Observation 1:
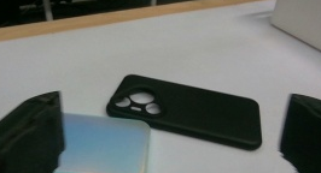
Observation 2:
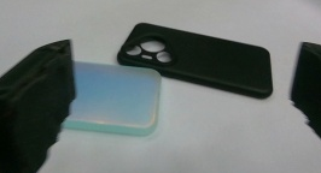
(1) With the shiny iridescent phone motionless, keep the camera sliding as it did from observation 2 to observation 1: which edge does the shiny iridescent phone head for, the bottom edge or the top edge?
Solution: the bottom edge
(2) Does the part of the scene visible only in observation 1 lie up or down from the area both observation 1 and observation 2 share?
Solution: up
